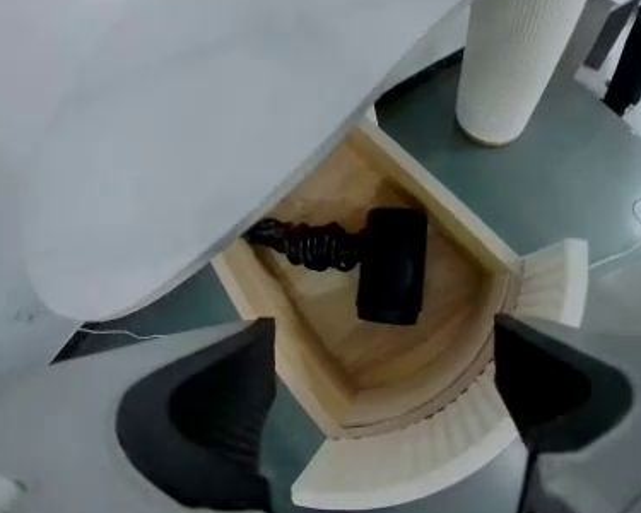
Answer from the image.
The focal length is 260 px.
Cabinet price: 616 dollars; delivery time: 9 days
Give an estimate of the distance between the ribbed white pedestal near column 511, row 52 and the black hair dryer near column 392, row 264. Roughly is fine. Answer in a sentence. Between the ribbed white pedestal near column 511, row 52 and the black hair dryer near column 392, row 264, the distance is 65 centimetres.
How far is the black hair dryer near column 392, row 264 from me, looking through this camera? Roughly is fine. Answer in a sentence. From the viewpoint of this photo, the black hair dryer near column 392, row 264 is 25 centimetres away.
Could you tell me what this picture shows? A gripper with two black fingers is positioned over an open wooden drawer holding a black object with a coiled cord, beneath a white tabletop.
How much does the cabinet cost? 616 dollars
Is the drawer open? Yes, it's open
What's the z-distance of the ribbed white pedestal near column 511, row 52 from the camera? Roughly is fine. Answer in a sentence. Measured from the camera, the ribbed white pedestal near column 511, row 52 is 39 centimetres away.
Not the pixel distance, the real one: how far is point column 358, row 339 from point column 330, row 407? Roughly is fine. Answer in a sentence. Taking depth into account, point column 358, row 339 and point column 330, row 407 are 9 centimetres apart.
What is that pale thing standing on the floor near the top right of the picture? A ribbed white cylindrical pedestal
